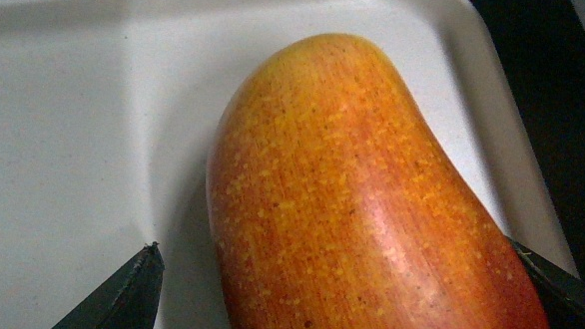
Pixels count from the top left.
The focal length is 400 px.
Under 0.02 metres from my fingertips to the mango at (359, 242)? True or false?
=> false
